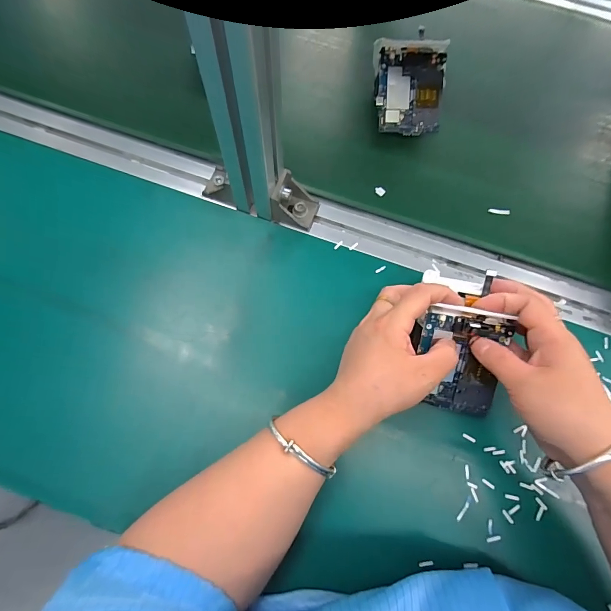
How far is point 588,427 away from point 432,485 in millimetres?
131

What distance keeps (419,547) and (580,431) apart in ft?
0.514

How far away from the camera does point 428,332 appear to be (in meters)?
0.299

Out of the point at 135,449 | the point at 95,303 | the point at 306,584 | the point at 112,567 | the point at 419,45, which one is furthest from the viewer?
the point at 135,449

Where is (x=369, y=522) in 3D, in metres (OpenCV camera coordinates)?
(0.053, 0.179, 0.296)

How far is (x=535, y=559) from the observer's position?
288mm

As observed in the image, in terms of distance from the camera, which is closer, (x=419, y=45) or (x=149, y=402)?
(x=419, y=45)

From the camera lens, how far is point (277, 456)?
9.85 inches

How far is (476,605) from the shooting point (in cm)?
20.3

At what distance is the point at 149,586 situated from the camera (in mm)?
207

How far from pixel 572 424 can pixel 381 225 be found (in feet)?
0.782

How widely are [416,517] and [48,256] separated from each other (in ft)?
1.620

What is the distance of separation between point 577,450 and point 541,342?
72 mm

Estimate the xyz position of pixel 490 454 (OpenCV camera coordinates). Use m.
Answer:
(0.161, 0.130, 0.312)

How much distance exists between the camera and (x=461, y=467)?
1.008 feet

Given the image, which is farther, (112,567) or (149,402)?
(149,402)

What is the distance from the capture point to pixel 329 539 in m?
0.288

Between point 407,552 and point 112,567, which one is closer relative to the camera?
point 112,567

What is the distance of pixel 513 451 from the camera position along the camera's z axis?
0.312m

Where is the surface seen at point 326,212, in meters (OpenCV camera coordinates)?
(0.022, -0.099, 0.381)

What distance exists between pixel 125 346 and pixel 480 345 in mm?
499

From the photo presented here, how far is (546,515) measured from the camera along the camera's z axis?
0.300m

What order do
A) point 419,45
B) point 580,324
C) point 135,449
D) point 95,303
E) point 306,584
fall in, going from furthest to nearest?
point 135,449
point 95,303
point 419,45
point 580,324
point 306,584
